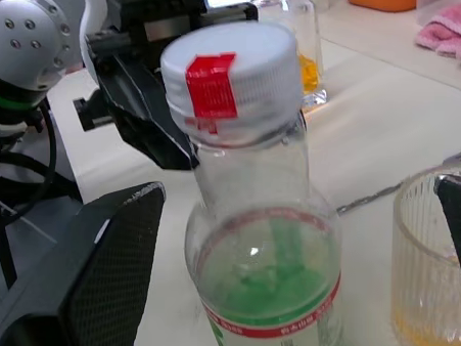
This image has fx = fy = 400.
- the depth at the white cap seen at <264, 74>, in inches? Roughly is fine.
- Somewhere near 4 in.
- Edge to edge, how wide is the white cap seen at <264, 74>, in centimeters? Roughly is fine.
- Something like 3 cm.
